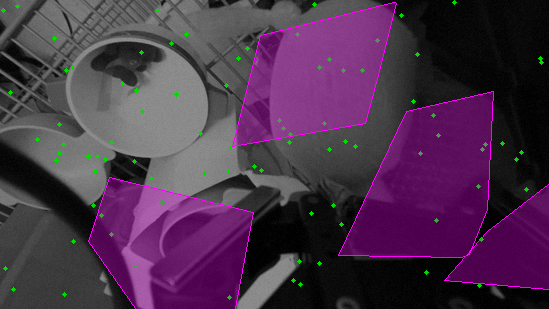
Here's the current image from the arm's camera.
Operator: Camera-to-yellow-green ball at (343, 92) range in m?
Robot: 0.13 m.
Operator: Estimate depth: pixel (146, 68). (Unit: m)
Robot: 0.32 m.
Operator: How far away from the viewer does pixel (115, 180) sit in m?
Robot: 0.42 m.
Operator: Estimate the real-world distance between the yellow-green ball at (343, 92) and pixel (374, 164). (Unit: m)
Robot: 0.04 m.
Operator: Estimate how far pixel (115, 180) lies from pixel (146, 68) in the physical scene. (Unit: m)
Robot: 0.18 m.
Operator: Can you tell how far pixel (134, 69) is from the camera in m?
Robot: 0.31 m.
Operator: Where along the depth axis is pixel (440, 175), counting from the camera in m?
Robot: 0.14 m.
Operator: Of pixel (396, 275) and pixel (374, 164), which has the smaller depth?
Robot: Pixel (396, 275).
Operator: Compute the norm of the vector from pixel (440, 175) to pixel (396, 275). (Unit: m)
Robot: 0.07 m.
